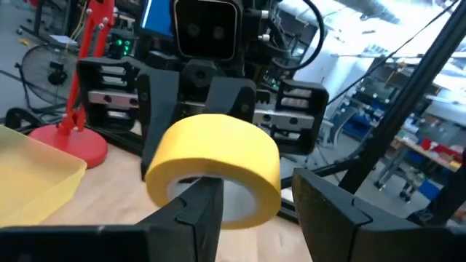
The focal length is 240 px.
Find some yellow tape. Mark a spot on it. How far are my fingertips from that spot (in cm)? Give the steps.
Where the fingertips would meet: at (256, 174), depth: about 11.0 cm
Yellow tape: at (214, 145), depth: about 9.0 cm
Ahead = object depth - fingertip depth = 9.0 - 11.0 = -2.0 cm
Right of the fingertips: about -1.8 cm
Down from the fingertips: about -1.4 cm
Total distance = sqrt(ahead^2 + right^2 + down^2) = sqrt((-2.0)^2 + (-1.8)^2 + (-1.4)^2) = 3.0 cm
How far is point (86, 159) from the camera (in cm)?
48.2
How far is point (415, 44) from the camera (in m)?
4.25
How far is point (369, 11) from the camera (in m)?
4.46
